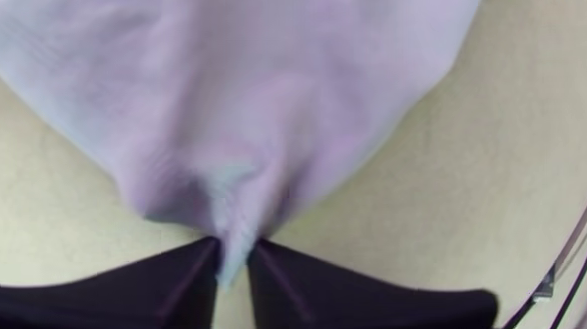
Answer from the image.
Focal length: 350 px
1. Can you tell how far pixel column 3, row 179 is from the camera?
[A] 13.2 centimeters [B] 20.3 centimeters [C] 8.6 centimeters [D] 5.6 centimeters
[C] 8.6 centimeters
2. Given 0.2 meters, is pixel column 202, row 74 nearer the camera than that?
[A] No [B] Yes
[B] Yes
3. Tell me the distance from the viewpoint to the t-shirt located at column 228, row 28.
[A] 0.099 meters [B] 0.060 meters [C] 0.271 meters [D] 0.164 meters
[A] 0.099 meters
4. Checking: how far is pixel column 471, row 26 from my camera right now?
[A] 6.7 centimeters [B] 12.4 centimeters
[B] 12.4 centimeters
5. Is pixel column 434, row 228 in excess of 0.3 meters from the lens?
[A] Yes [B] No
[B] No
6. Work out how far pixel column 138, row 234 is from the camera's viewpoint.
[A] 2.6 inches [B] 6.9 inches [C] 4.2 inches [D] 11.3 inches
[C] 4.2 inches
